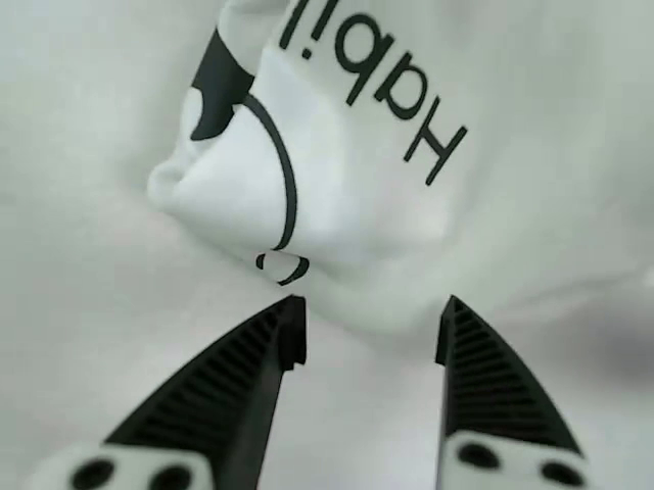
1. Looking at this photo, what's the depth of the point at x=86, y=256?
Somewhere near 17.3cm.
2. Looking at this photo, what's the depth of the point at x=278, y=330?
Somewhere near 11.4cm.
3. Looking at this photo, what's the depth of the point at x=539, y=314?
Somewhere near 18.9cm.
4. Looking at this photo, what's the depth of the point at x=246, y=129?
Somewhere near 14.0cm.
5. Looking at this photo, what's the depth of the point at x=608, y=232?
Somewhere near 17.3cm.
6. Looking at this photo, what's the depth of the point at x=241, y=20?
Somewhere near 13.8cm.
